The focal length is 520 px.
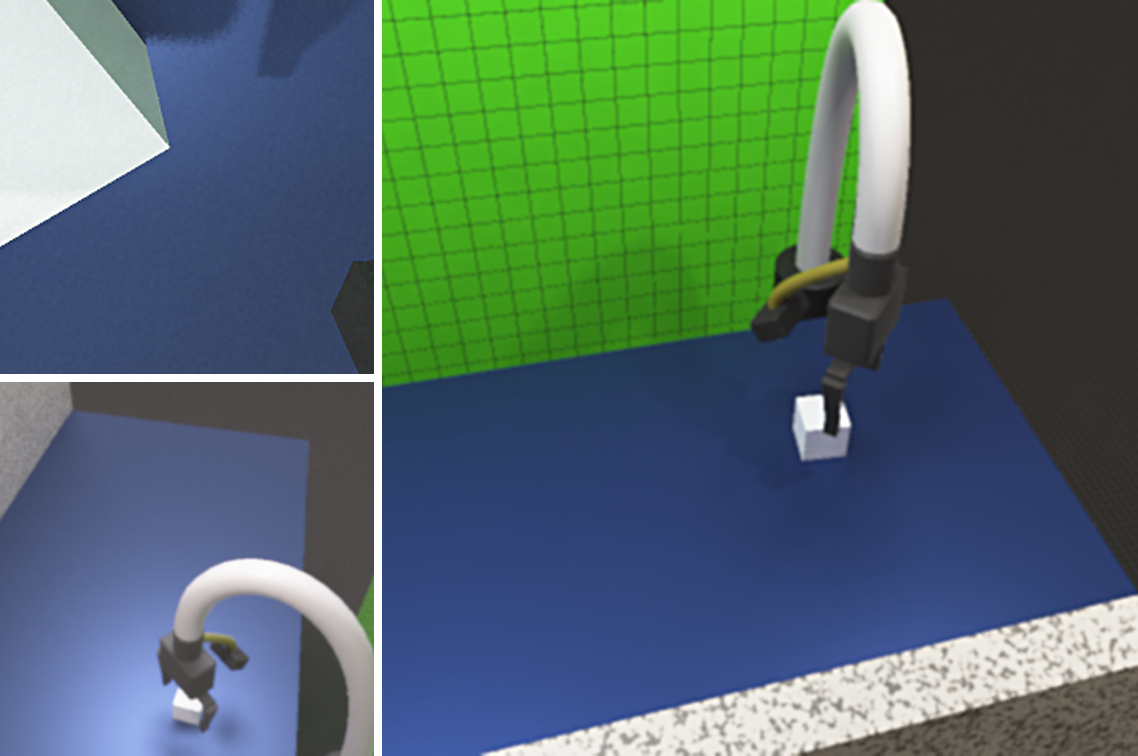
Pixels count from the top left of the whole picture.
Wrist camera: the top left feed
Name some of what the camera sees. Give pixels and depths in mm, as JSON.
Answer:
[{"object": "cube", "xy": [6, 85], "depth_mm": 83}]

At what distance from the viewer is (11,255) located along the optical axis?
0.173 m

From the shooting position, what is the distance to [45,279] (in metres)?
0.183

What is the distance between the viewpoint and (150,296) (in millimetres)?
198

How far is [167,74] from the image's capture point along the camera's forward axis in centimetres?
13.8

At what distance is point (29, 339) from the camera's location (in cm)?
20.5

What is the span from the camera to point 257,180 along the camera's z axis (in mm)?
168

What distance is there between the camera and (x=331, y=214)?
0.182 m
